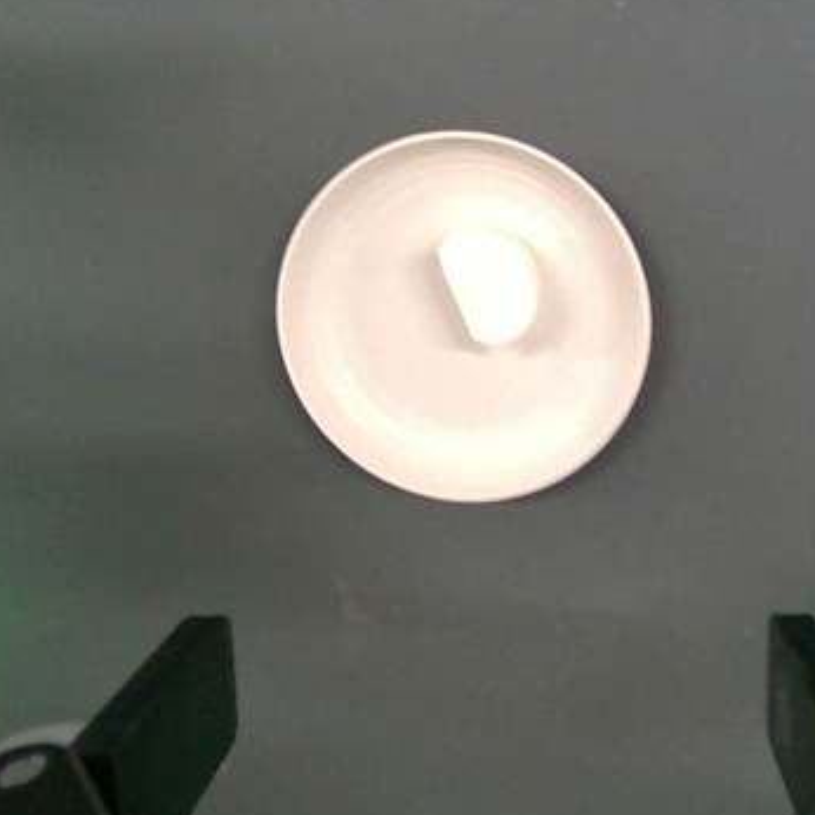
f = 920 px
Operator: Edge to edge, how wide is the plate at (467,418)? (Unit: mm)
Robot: Looks like 200 millimetres.
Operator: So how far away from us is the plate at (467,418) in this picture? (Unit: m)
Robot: Maybe 0.506 metres.
